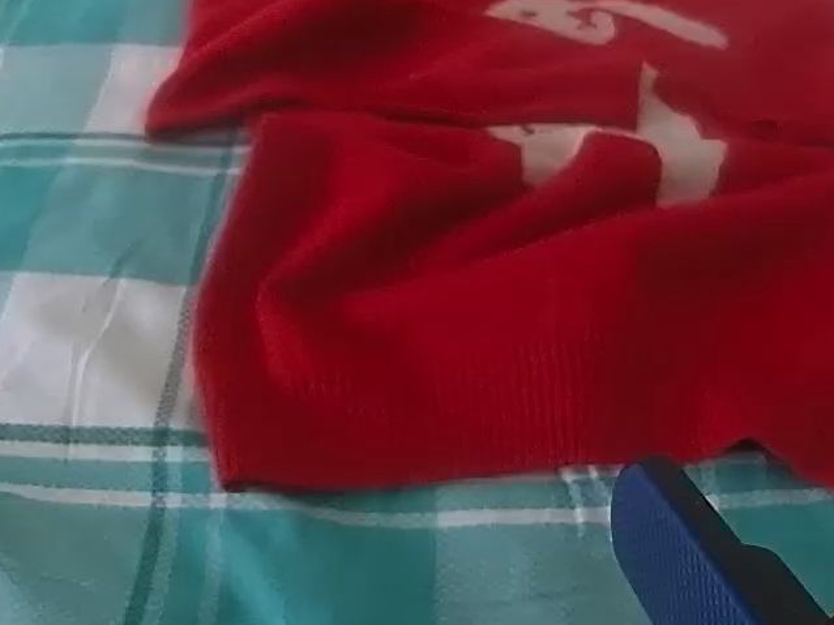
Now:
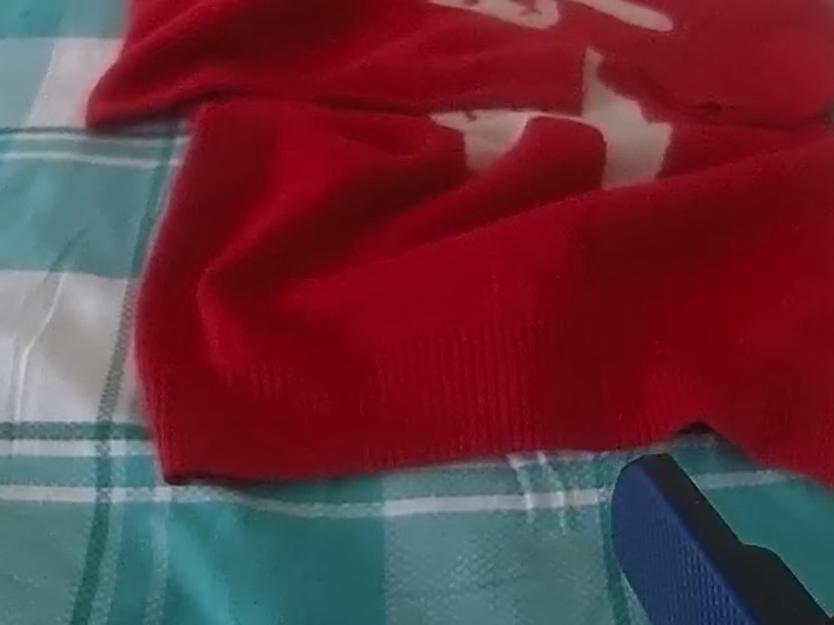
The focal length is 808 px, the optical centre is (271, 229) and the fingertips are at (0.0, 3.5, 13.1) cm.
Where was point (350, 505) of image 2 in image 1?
[404, 515]
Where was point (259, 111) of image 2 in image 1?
[317, 121]
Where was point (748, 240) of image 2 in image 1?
[800, 259]
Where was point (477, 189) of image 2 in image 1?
[534, 204]
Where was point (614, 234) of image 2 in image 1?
[669, 250]
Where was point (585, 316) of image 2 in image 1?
[640, 332]
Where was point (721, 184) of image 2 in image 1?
[774, 202]
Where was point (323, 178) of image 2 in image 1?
[381, 189]
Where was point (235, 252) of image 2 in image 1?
[294, 262]
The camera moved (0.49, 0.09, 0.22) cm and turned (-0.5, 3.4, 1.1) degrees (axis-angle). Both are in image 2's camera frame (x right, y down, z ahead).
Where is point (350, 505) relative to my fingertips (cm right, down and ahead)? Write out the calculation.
Match in image 1: (404, 515)
Lens distortion: too large to triangulate
Depth ≈ 25.1 cm
Right of the camera ≈ 2.5 cm
Down from the camera ≈ 9.0 cm
From the fingertips = (right, down, depth) − fingertips = (2.5, 9.0, 25.1) − (0.0, 3.5, 13.1) = (2.5, 5.5, 12.0) cm
Between the fingers? no
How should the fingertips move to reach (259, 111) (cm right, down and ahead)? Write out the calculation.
Match in image 1: (317, 121)
Lens distortion: too large to triangulate
Depth ≈ 35.1 cm
Right of the camera = (x − centre x) × depth ÷ focal length = (259 − 271) × 35.1 ÷ 808 = -0.5 cm
Down from the camera = (y − centre y) × depth ÷ focal length = (111 − 229) × 35.1 ÷ 808 = -5.1 cm
From the fingertips = (right, down, depth) − fingertips = (-0.5, -5.1, 35.1) − (0.0, 3.5, 13.1) = (-0.5, -8.6, 22.0) cm
Between the fingers? no
